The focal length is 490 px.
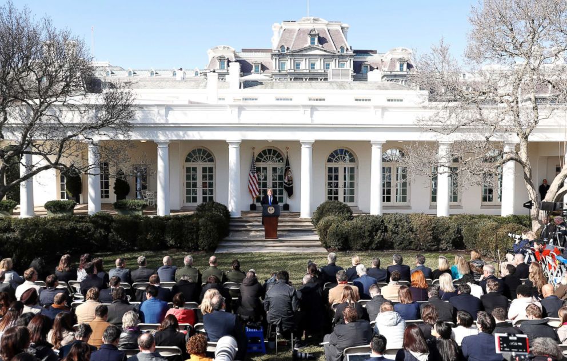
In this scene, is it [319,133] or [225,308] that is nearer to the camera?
[225,308]

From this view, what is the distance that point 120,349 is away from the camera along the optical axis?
604cm

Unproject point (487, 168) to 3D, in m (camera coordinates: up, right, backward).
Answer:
(0.41, 7.09, -17.09)

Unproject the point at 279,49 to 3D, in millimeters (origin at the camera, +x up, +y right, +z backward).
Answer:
(20642, -587, -77875)

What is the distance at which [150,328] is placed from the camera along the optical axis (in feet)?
23.2

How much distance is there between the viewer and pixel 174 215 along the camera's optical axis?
22.8 meters

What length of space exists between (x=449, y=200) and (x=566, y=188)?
27.9 ft

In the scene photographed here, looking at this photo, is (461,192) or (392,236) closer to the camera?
(392,236)

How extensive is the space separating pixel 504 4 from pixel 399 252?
9375 millimetres

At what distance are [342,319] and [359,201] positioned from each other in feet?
61.8

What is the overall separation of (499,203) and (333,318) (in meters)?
21.1

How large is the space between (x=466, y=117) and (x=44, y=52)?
1481cm

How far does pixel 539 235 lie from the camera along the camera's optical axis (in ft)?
55.1

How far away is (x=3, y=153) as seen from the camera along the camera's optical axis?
568 inches

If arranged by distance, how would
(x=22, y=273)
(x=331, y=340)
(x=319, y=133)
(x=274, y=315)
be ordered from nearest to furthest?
(x=331, y=340), (x=274, y=315), (x=22, y=273), (x=319, y=133)

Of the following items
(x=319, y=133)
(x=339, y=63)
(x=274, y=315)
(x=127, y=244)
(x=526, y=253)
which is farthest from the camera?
(x=339, y=63)

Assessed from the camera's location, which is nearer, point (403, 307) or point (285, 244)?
point (403, 307)

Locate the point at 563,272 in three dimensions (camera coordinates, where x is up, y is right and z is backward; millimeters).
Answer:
(-2029, 6188, -10898)

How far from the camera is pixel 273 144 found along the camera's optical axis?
25.9 meters

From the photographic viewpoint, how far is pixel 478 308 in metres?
7.71

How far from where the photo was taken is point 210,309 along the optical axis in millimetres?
7023

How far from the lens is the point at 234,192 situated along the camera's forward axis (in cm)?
2262

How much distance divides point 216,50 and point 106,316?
243ft
